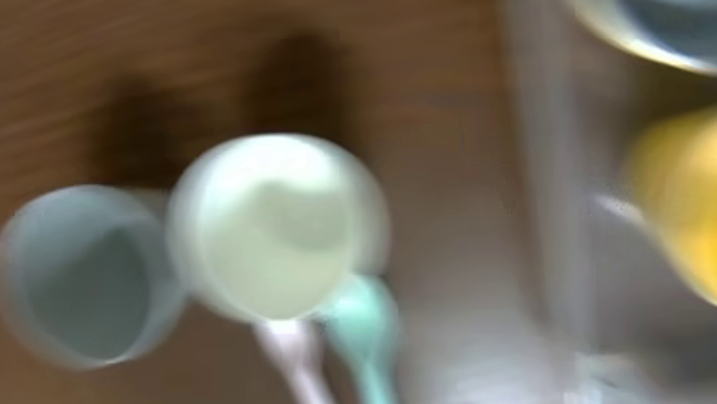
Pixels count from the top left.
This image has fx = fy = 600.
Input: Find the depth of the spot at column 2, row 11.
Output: roughly 320 millimetres
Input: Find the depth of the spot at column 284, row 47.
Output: roughly 307 millimetres
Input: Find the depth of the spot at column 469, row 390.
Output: roughly 320 millimetres
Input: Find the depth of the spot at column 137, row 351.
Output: roughly 255 millimetres
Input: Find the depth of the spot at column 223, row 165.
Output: roughly 232 millimetres
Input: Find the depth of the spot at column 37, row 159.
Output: roughly 328 millimetres
